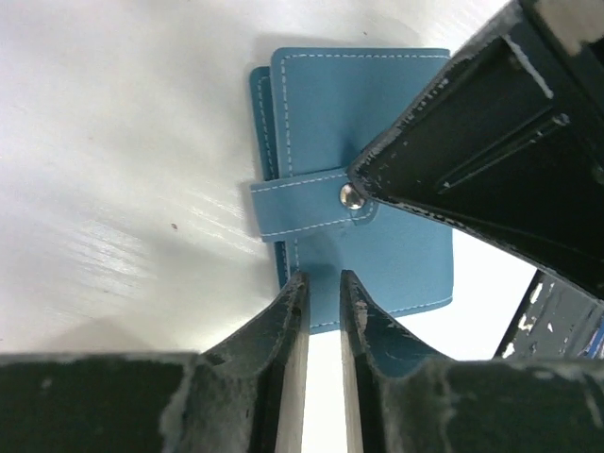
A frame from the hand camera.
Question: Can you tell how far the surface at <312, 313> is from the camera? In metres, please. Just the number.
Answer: 0.153

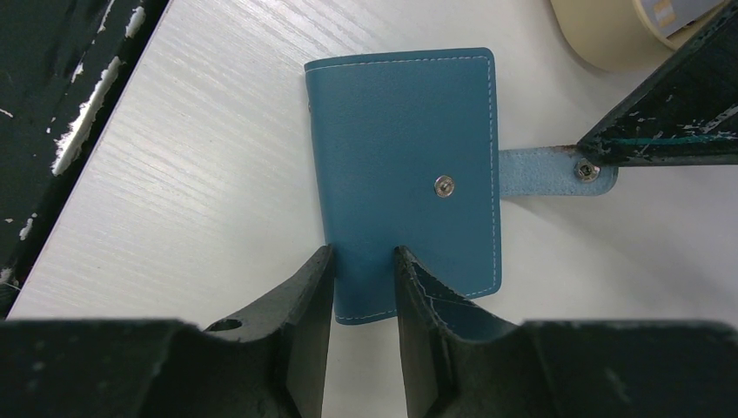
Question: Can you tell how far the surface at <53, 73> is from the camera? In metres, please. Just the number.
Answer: 0.129

